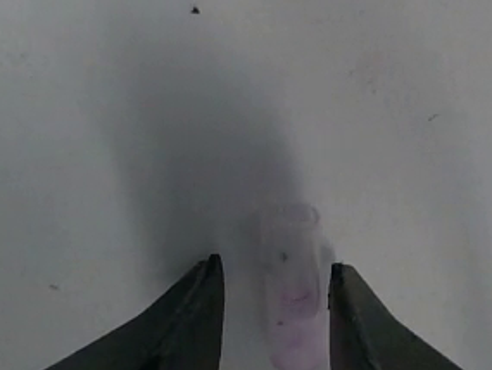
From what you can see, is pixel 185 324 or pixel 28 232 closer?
pixel 185 324

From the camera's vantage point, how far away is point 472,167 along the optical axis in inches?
6.01

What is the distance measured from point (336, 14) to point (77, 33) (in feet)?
0.16

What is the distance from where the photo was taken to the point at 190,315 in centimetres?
10.8

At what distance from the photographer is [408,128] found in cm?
14.6

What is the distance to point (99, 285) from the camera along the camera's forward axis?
150 millimetres

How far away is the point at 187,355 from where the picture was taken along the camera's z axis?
10.1 centimetres

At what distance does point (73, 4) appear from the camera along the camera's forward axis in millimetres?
126

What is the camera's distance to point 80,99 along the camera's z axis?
133 mm

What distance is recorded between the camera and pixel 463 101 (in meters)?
0.14

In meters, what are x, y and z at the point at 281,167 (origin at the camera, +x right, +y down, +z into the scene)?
(0.008, -0.004, 0.145)

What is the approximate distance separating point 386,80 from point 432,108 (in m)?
0.01

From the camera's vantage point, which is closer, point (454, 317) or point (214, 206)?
point (214, 206)

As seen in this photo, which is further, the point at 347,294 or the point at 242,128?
the point at 242,128

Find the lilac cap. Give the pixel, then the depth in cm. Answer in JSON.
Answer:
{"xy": [290, 294], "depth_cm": 15.9}

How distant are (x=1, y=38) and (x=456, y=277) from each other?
0.12m

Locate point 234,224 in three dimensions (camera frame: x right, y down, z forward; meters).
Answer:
(-0.002, 0.009, 0.149)

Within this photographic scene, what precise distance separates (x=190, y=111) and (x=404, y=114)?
0.151 ft
